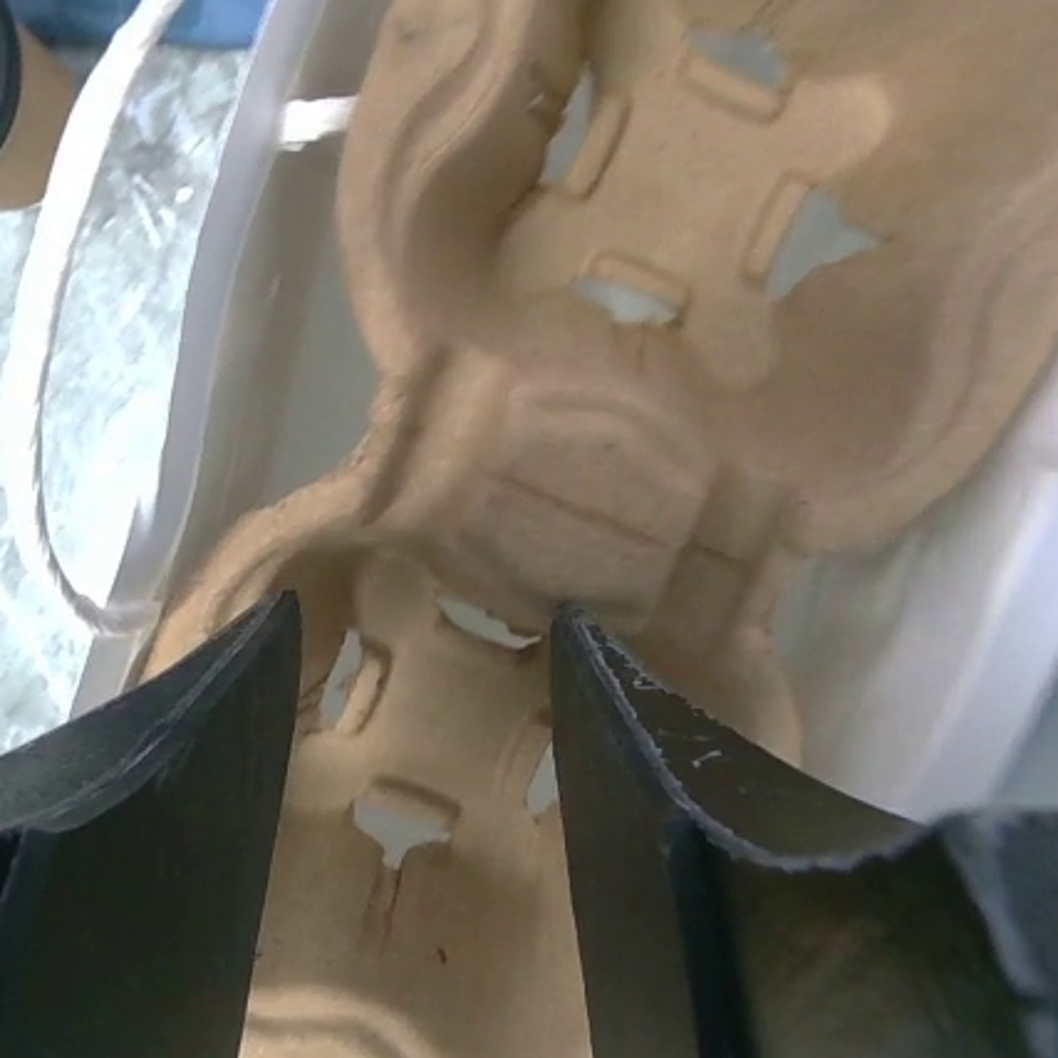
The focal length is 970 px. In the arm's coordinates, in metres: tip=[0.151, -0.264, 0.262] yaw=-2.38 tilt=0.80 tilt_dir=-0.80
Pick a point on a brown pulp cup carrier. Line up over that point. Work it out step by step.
Brown pulp cup carrier: pixel (633, 415)
Going straight down, the gripper lands at: (431, 595)
Gap right in the image: about 0.030 m
Gap up in the image: about 0.032 m
Image right, in the arm's axes = (cos(yaw), sin(yaw)) = (cos(-2.38), sin(-2.38)) = (-0.724, -0.690)
Image up, in the arm's axes = (-sin(yaw), cos(yaw)) = (0.690, -0.724)
Move = gap right * image right + gap up * image up = 0.030 * (-0.724, -0.690) + 0.032 * (0.690, -0.724) = (0.000, -0.044) m
New position = tip + move = (0.151, -0.264) + (0.000, -0.044) = (0.151, -0.308) m
Distance to move = sqrt(0.000^2 + (-0.044)^2) = 0.044 m
Lined up before the move (within 0.02 m)? 0.044 >= 0.02, so no
